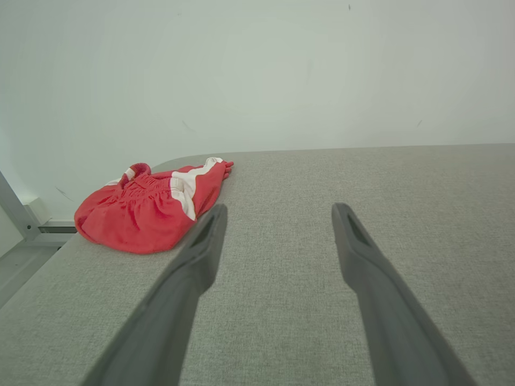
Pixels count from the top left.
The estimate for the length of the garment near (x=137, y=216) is 18.7 cm.
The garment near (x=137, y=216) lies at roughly 29.1 cm from the camera.
